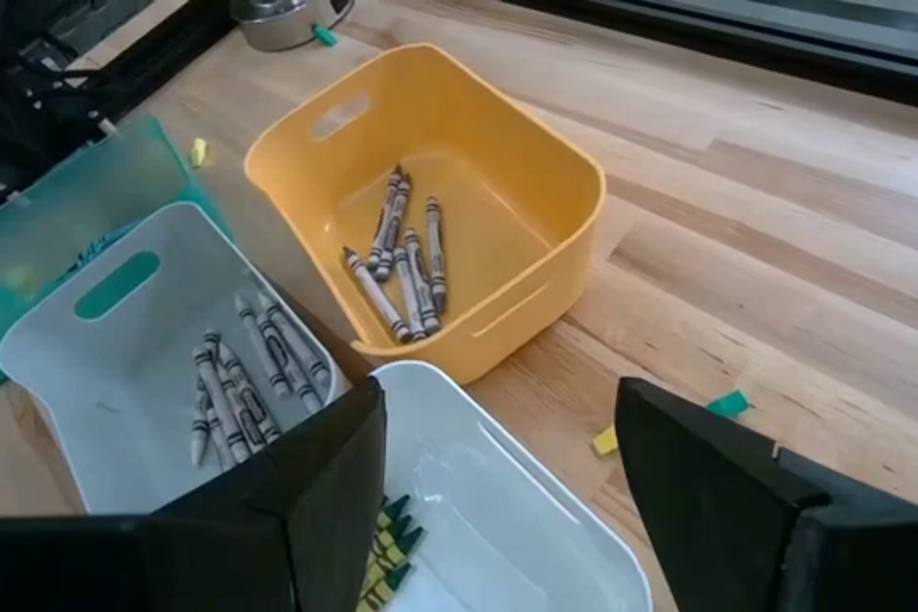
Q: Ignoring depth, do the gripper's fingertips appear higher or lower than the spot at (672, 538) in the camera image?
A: Higher.
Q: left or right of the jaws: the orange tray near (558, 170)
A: Right.
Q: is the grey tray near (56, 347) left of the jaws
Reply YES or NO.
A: YES.
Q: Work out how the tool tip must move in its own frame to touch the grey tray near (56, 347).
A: 25.1 centimeters left, 8.3 centimeters down, 20.0 centimeters forward.
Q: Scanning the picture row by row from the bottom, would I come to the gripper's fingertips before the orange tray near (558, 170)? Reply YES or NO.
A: YES.
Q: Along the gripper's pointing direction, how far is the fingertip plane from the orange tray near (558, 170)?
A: About 20.1 centimeters.
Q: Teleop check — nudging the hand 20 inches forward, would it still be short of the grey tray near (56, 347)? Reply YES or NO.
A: NO.
